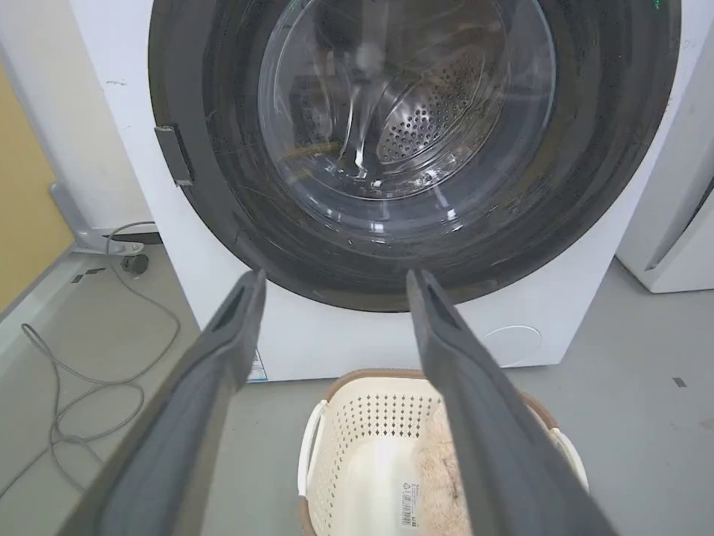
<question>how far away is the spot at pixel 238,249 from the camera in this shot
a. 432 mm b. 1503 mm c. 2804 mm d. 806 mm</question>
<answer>a. 432 mm</answer>
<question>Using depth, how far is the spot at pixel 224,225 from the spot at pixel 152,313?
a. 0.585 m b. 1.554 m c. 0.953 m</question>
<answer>a. 0.585 m</answer>
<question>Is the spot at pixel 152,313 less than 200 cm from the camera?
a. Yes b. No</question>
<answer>a. Yes</answer>
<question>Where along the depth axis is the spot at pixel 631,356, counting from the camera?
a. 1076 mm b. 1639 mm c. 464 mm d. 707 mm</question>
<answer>d. 707 mm</answer>
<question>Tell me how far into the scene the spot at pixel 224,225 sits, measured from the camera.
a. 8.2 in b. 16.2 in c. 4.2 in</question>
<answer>b. 16.2 in</answer>
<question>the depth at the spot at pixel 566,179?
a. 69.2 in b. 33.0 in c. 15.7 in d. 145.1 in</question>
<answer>c. 15.7 in</answer>
